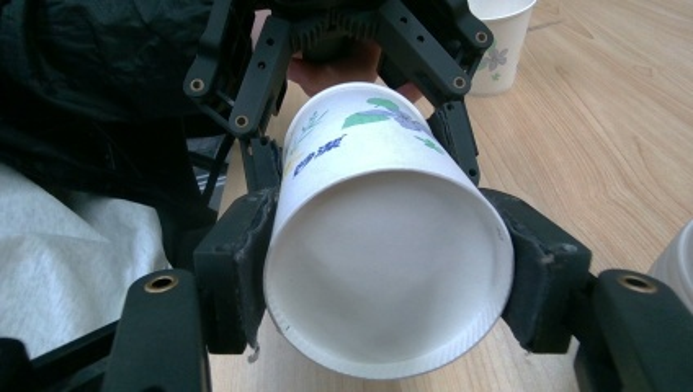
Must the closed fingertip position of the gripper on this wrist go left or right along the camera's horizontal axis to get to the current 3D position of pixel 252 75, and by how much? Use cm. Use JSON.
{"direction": "left", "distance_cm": 4.5}

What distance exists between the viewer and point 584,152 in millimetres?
274

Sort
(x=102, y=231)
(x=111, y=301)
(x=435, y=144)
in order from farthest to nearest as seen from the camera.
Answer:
(x=102, y=231), (x=111, y=301), (x=435, y=144)

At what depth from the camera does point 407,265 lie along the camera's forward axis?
0.279 ft

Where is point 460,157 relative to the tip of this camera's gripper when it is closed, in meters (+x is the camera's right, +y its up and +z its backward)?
(0.035, 0.021, -0.025)

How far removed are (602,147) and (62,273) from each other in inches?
16.12

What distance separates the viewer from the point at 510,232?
7.7 centimetres

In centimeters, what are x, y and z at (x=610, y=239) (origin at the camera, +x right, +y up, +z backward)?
(16.8, -2.8, -22.4)

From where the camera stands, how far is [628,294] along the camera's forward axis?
0.199 feet

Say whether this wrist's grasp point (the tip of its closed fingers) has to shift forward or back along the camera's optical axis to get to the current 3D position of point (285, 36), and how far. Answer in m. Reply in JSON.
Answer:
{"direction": "forward", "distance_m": 0.028}

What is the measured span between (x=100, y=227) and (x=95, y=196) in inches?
1.69

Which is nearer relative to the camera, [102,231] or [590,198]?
[590,198]

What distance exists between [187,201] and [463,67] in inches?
13.18

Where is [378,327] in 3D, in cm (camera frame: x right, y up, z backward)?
(0.8, -3.3, -8.9)

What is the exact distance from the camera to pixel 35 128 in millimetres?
296

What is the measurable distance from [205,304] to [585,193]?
0.881 ft

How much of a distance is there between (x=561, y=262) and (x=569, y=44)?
40.3 centimetres

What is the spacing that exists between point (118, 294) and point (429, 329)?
27.7 centimetres

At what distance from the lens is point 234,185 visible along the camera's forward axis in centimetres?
34.7

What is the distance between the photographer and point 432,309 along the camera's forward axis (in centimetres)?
8.8

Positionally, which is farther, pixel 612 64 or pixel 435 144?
pixel 612 64

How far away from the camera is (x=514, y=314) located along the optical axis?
3.04 inches

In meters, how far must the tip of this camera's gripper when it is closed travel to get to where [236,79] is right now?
0.084

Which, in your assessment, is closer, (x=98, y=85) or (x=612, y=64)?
(x=98, y=85)

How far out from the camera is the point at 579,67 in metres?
0.344

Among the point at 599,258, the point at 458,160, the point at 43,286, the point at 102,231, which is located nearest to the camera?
the point at 458,160

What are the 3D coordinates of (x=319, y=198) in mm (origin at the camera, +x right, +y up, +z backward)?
(-5, -1, -72)
